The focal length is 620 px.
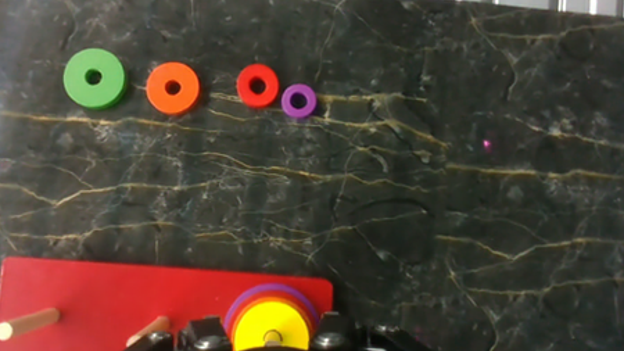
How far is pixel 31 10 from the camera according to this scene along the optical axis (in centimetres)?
35.7

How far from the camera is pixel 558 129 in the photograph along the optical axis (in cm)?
36.7

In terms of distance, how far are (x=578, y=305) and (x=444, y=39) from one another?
16.7 cm

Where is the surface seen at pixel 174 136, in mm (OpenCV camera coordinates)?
(-79, -22, 355)

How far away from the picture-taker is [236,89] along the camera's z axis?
35.9 cm

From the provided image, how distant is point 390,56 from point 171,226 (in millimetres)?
160

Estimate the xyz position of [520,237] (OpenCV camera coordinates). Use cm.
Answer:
(11.7, 3.5, 36.0)

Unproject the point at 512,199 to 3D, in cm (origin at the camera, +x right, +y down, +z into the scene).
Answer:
(11.3, 1.3, 36.2)

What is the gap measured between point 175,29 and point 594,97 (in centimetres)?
24.6

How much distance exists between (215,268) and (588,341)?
210 mm

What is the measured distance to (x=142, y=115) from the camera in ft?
1.165

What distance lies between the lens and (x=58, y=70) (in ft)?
1.164

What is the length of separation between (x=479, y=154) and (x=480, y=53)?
60 mm

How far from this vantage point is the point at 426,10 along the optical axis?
370 millimetres

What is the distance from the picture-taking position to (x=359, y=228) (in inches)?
14.03

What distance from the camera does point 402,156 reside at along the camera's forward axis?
0.361m

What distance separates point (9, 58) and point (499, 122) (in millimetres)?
286

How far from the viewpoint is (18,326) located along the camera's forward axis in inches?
11.05
